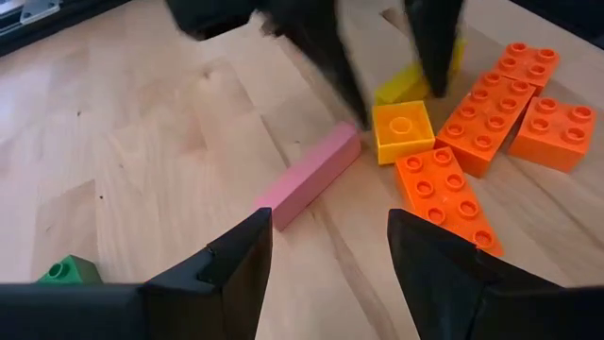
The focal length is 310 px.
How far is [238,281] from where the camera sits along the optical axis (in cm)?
6.8

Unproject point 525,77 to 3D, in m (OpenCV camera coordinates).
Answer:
(0.137, -0.059, 0.187)

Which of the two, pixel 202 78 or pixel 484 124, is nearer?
pixel 484 124

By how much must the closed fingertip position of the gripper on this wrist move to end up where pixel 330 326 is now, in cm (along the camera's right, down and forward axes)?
(0.3, 5.8, 4.3)

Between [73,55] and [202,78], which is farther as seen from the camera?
[73,55]

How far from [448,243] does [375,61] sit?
20.4cm

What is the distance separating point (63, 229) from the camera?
8.64 inches

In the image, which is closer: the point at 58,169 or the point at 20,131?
the point at 58,169

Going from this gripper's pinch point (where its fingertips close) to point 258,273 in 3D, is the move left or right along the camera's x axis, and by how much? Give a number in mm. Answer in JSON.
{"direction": "left", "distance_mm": 23}

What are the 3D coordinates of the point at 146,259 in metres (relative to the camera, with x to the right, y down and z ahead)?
(-0.100, 0.055, 0.193)

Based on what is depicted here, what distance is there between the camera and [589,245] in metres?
0.149

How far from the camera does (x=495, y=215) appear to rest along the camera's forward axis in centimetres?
16.5

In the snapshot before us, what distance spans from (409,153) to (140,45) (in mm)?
316

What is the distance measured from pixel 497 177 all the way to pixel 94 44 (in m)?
0.431

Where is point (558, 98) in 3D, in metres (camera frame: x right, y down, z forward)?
(0.165, -0.048, 0.196)

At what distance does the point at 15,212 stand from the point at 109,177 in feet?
0.260

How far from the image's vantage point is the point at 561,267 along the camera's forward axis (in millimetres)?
146

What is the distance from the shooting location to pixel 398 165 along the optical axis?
17.2 cm

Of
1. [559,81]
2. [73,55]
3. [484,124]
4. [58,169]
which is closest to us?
[484,124]

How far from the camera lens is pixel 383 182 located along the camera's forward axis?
0.189 meters

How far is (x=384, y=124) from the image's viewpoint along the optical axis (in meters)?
0.185

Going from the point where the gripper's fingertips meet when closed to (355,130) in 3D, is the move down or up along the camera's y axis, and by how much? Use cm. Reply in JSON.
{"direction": "up", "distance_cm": 4.4}

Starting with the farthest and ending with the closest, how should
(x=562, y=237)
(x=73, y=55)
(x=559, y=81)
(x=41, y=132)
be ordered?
(x=73, y=55) > (x=41, y=132) > (x=559, y=81) > (x=562, y=237)

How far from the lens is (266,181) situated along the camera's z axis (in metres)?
0.207

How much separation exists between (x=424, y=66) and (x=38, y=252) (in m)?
0.285

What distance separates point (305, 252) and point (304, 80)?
144 mm

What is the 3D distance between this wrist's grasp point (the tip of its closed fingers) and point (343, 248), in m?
0.068
